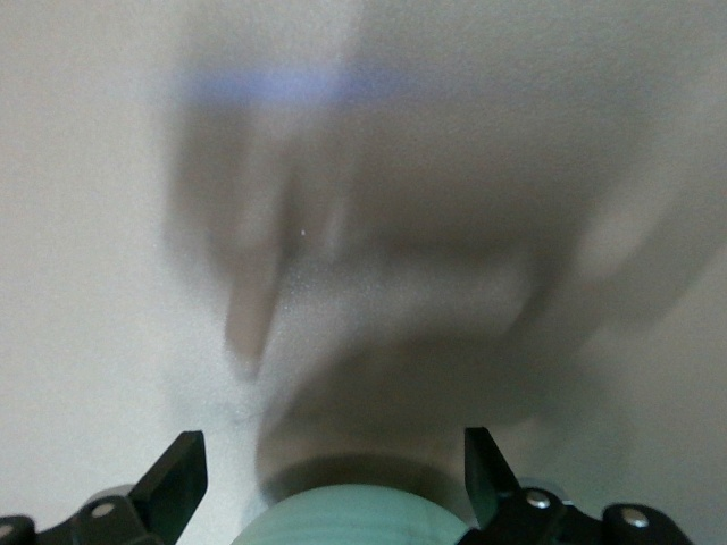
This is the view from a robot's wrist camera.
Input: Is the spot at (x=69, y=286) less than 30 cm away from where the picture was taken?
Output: yep
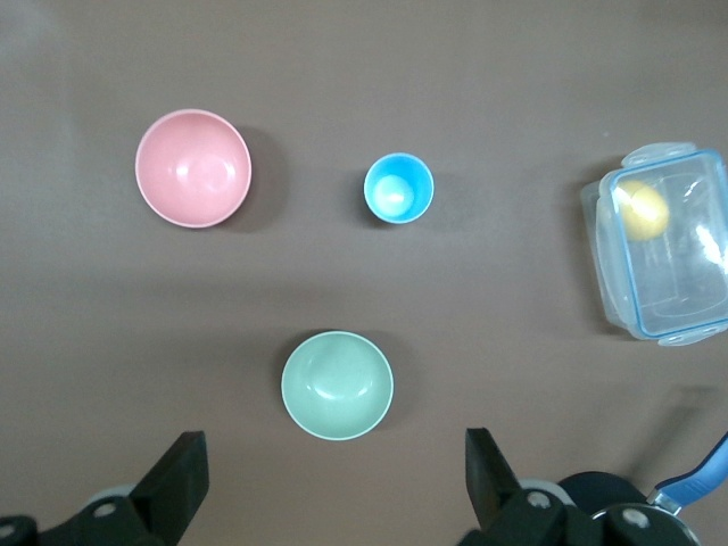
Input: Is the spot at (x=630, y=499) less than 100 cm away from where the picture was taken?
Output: yep
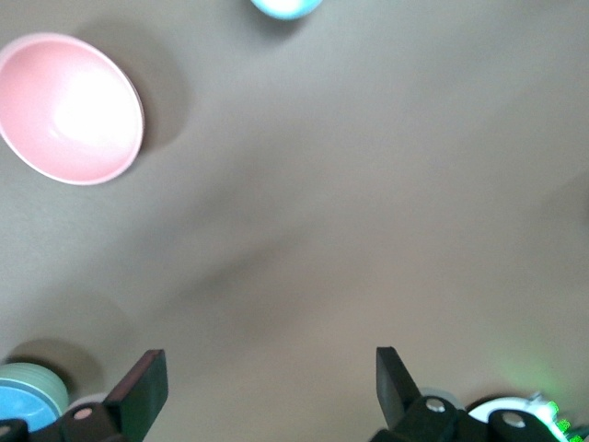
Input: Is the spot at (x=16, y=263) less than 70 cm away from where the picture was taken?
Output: yep
